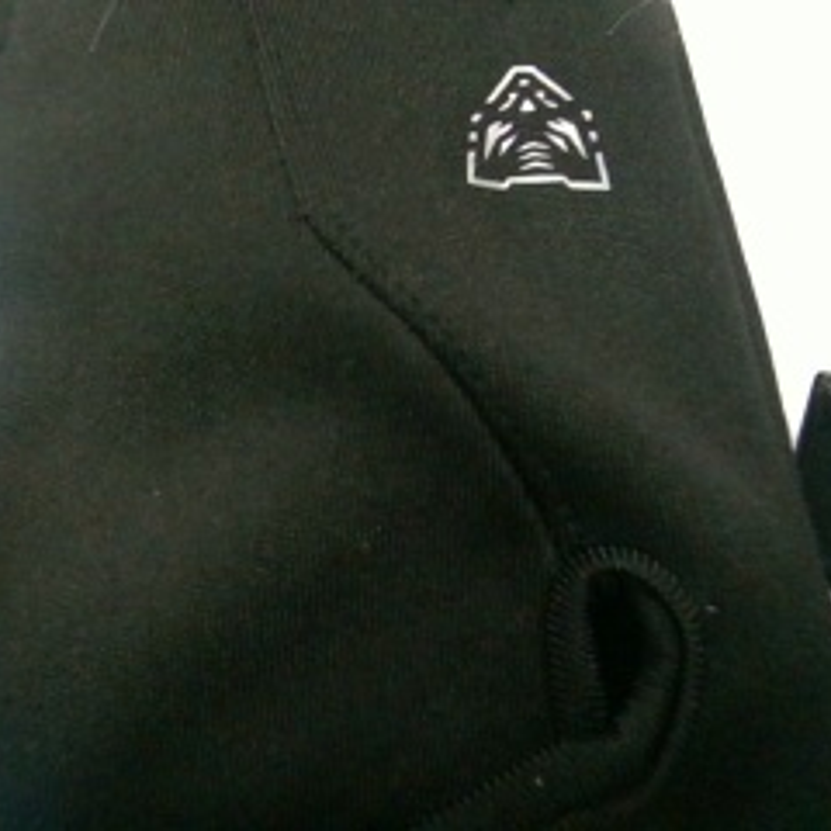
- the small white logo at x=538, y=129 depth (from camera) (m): 0.08
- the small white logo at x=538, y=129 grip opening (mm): 13
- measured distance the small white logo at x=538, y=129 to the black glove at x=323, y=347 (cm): 3
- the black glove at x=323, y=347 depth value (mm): 73
